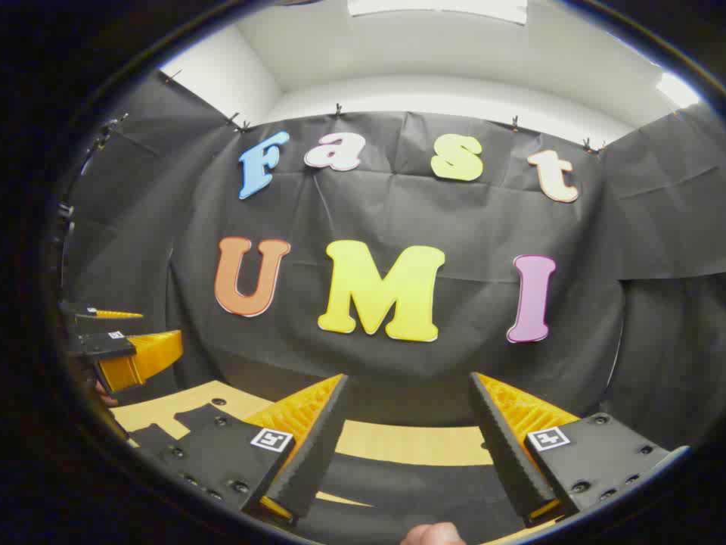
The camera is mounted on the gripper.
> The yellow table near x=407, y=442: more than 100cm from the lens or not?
no
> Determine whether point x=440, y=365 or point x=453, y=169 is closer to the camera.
point x=440, y=365
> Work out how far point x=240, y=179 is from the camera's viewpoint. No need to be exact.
approximately 81cm
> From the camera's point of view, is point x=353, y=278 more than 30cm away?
yes
